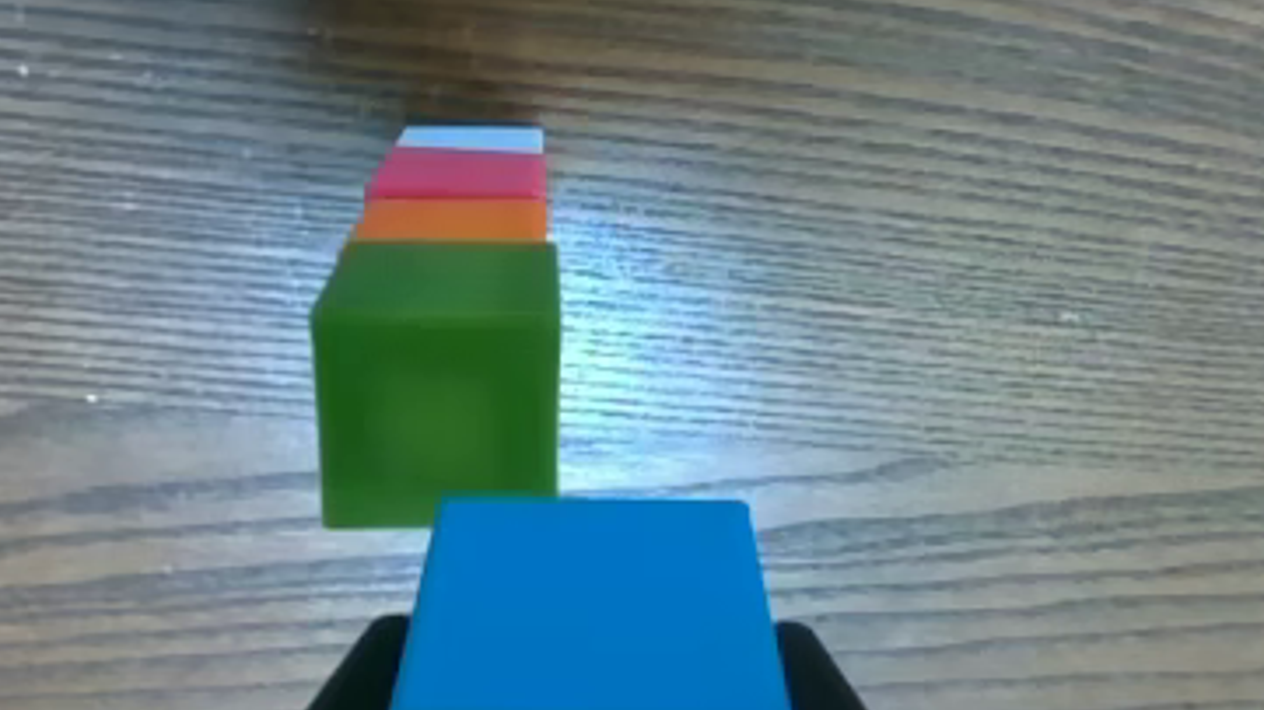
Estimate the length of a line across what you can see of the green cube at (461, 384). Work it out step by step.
Actual span ≈ 2.6 cm
Edge pixels: (316, 384), (558, 384)
Span in pixels = 558 - 316 = 242 px
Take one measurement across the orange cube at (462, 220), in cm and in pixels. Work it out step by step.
Actual span ≈ 2.4 cm
Edge pixels: (362, 220), (544, 220)
Span in pixels = 544 - 362 = 182 px
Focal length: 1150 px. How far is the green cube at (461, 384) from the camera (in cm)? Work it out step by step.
Distance = focal length * actual span / span in pixels = 1150 * 2.6 / 242 = 12.4 cm
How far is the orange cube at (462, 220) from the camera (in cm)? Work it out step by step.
Distance = focal length * actual span / span in pixels = 1150 * 2.4 / 182 = 15.2 cm
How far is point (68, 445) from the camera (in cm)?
23.4
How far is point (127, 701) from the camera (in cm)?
25.6
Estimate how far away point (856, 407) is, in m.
0.236
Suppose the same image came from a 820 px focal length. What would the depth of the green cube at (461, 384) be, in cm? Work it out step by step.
Distance = focal length * actual span / span in pixels = 820 * 2.6 / 242 = 8.8 cm
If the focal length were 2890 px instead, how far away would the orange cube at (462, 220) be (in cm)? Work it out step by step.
Distance = focal length * actual span / span in pixels = 2890 * 2.4 / 182 = 38.1 cm
